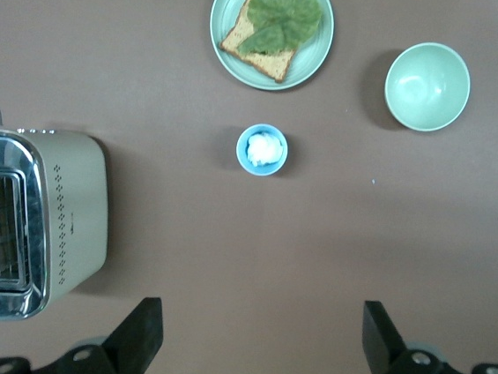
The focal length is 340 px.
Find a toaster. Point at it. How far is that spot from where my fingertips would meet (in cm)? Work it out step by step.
Where the fingertips would meet: at (263, 319), depth: about 16.4 cm
Toaster: at (54, 185), depth: about 45.3 cm
Forward = object depth - fingertip depth = 45.3 - 16.4 = 28.9 cm
Right of the fingertips: about -29.8 cm
Down from the fingertips: about -6.8 cm
Straight-line distance = sqrt(forward^2 + right^2 + down^2) = sqrt(28.9^2 + (-29.8)^2 + (-6.8)^2) = 42.1 cm
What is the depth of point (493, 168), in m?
0.61
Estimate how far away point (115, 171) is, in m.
0.60
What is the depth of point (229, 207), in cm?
61.1
